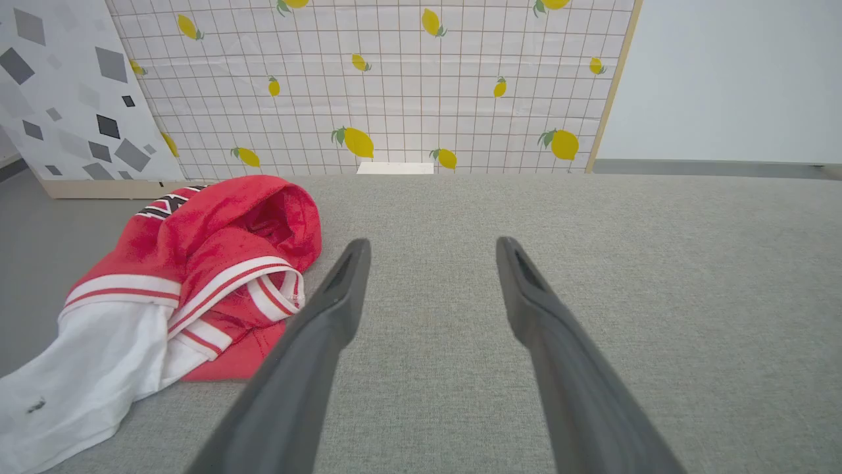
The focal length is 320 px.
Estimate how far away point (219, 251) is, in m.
0.231
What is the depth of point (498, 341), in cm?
21.7
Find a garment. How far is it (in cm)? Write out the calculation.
Pixel: (179, 307)
Edge pixels: (85, 274), (208, 378)
Size in pixels = sqrt((208 - 85)^2 + (378 - 274)^2) = 161 px
Actual size ≈ 9.8 cm
Depth = focal length * actual size / size in pixels = 320 * 9.8 / 161 = 19.5 cm
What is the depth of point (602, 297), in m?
0.243
